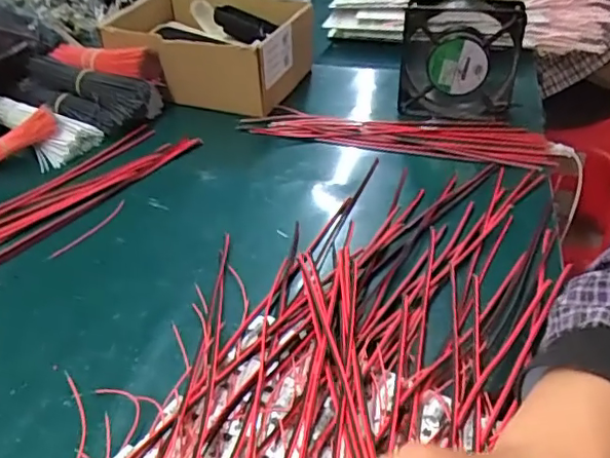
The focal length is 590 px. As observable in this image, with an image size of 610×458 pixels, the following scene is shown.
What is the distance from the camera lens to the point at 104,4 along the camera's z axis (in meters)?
1.027

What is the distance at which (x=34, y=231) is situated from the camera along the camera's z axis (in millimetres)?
499

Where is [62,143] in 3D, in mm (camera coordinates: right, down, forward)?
(-255, -90, 610)

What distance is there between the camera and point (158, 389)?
1.182 feet

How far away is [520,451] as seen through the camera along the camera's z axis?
0.819 feet

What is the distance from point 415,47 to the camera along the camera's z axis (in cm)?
81.9

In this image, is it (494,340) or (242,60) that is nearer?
(494,340)

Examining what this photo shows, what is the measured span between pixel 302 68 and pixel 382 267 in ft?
1.231

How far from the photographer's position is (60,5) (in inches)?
37.62

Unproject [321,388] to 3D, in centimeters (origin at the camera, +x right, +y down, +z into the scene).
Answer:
(1.0, 9.5, 35.0)

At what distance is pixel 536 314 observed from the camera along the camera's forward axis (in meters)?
0.391

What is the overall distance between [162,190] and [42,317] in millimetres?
176

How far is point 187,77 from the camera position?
0.675 m

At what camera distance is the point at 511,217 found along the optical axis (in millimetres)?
492

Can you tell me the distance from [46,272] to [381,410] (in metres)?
0.283

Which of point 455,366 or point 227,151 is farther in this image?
point 227,151

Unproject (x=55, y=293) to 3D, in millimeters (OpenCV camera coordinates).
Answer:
(-188, 49, 438)

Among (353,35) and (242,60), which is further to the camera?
(353,35)

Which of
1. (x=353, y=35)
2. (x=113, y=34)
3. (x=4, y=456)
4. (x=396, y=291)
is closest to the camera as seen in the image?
(x=4, y=456)

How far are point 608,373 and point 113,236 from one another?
379 mm

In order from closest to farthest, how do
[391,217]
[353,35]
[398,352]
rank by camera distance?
[398,352], [391,217], [353,35]

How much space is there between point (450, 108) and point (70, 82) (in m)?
0.439

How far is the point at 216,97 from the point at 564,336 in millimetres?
502
